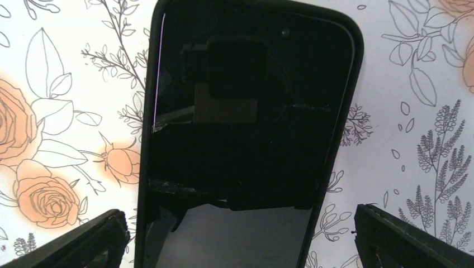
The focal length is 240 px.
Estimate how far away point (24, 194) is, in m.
0.105
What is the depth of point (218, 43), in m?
0.093
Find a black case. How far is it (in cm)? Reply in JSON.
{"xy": [316, 12], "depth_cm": 9.2}
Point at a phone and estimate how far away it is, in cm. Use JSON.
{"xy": [255, 61], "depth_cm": 9.6}
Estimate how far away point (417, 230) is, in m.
0.068
